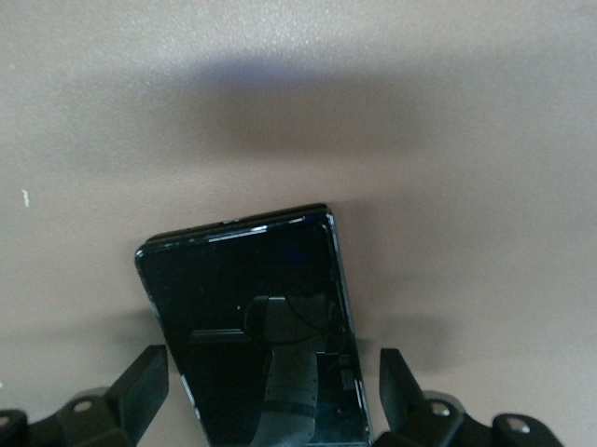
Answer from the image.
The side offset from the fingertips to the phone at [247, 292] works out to one centimetre left.
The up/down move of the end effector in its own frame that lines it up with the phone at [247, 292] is four centimetres up.
